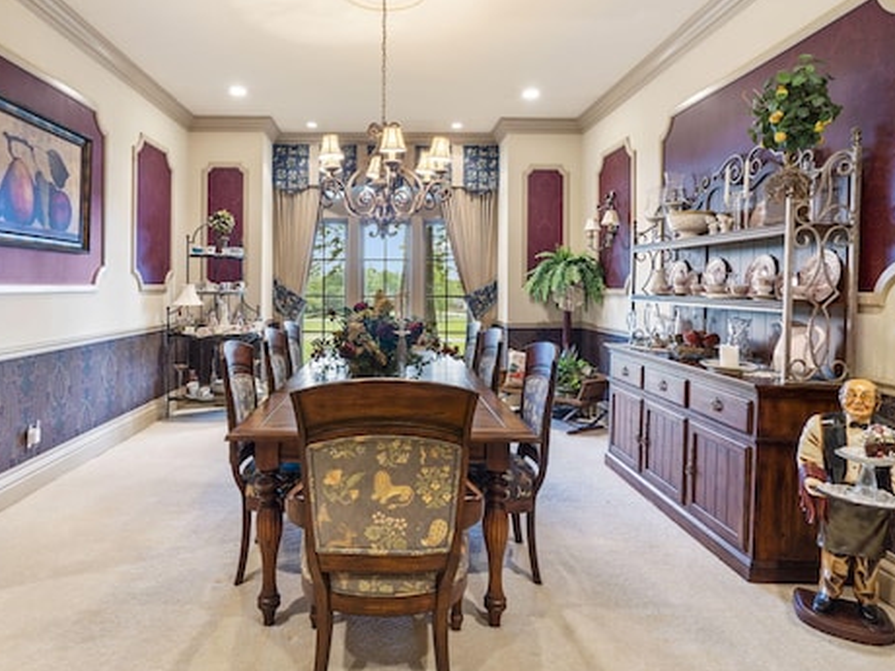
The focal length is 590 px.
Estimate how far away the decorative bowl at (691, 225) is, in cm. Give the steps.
Edge pixels: (666, 217), (711, 216)
True size ≈ 27.0 cm
Apparent size = sqrt((711 - 666)^2 + (217 - 216)^2) = 45 px
Depth = focal length * true size / apparent size = 590 * 27.0 / 45 = 354.0 cm
